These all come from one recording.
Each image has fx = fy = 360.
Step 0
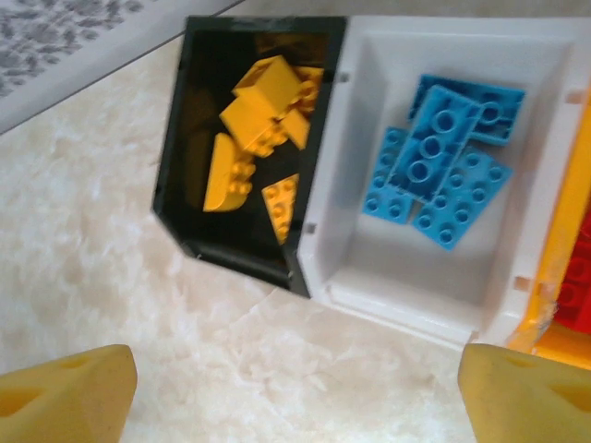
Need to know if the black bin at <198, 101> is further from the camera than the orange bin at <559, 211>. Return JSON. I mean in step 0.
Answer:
{"result": true}
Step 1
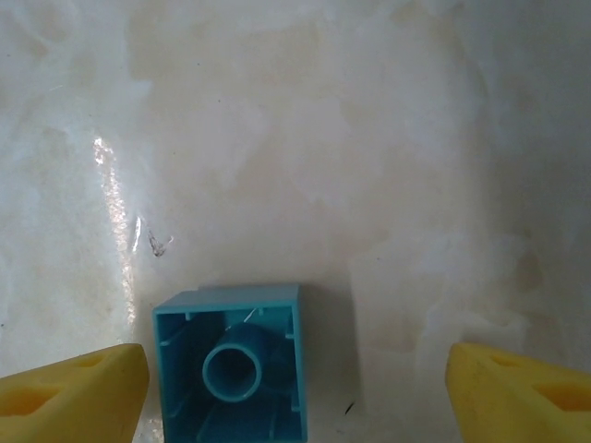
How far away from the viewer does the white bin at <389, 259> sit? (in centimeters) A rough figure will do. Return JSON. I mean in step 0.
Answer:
{"result_cm": 27}
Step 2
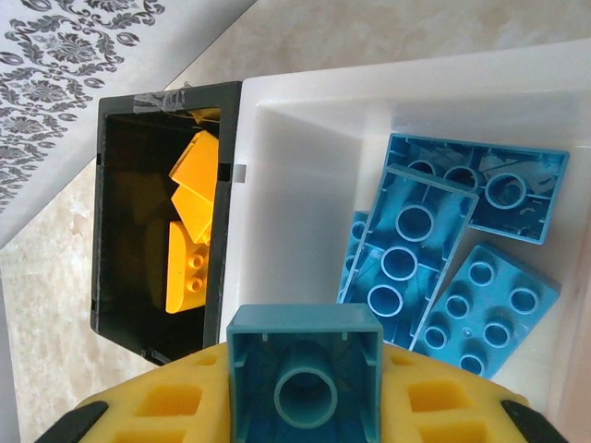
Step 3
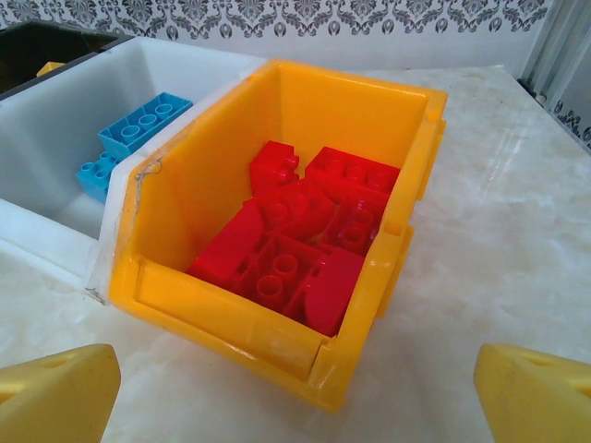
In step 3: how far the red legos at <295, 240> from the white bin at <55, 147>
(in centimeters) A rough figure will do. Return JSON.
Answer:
{"result_cm": 17}
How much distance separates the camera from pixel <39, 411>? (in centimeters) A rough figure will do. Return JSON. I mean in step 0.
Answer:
{"result_cm": 6}
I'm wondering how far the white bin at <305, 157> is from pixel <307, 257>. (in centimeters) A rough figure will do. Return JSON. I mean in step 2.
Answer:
{"result_cm": 5}
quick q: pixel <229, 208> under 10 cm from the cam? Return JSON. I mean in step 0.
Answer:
{"result": false}
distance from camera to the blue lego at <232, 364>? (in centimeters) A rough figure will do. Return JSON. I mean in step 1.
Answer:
{"result_cm": 9}
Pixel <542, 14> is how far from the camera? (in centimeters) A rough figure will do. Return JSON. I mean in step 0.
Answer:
{"result_cm": 23}
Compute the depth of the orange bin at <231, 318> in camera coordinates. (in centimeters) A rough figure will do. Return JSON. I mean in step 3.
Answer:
{"result_cm": 16}
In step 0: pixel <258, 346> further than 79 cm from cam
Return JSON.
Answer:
{"result": false}
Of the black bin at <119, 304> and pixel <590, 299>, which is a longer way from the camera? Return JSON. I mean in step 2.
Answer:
{"result": "black bin at <119, 304>"}
